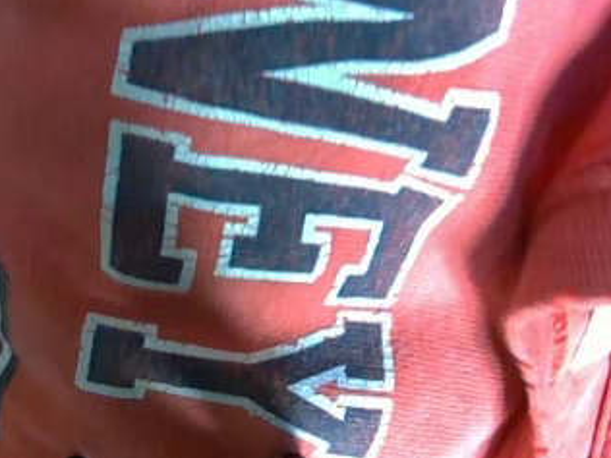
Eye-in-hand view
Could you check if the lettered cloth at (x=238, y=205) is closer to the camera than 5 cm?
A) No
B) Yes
A
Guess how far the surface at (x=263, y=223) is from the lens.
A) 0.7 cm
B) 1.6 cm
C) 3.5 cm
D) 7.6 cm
D
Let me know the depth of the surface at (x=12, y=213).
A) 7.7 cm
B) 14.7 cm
A
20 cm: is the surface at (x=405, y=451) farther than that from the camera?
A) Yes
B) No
B
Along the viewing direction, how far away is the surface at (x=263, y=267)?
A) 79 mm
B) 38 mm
A
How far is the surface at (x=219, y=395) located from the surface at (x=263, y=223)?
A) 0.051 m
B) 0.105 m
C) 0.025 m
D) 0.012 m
C
